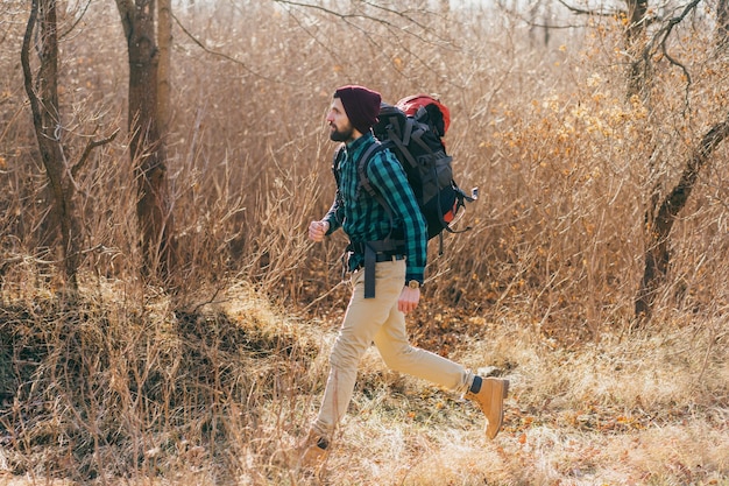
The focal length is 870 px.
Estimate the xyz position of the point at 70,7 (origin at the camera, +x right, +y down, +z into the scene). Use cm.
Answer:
(-234, -188, 696)

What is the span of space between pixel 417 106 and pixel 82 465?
2.41 metres

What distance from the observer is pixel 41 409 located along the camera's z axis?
4.89 m

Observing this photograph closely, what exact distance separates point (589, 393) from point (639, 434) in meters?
0.56

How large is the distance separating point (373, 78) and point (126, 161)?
248 cm

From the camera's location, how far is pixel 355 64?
894 centimetres

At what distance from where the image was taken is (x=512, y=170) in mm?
7672

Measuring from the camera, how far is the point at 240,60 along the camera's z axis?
9.62 meters

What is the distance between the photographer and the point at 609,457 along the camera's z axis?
4.47 m

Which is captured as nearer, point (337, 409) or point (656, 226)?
point (337, 409)

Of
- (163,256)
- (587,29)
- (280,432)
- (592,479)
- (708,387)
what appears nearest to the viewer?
(280,432)

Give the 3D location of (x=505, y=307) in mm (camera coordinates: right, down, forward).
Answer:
(1135, 514, 7004)

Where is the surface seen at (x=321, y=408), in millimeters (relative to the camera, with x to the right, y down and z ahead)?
(-192, 746, 3941)

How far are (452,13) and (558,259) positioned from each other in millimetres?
4118

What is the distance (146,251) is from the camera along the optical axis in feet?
20.7

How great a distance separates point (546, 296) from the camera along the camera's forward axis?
6.82 meters

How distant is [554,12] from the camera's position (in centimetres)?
1062

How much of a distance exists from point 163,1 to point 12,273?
7.38ft

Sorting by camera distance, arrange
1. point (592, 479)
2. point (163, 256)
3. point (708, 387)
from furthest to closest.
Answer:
point (163, 256)
point (708, 387)
point (592, 479)

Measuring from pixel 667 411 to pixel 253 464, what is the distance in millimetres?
2666

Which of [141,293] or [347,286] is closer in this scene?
[141,293]

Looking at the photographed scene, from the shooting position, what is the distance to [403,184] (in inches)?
149

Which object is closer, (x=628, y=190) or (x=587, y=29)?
(x=628, y=190)
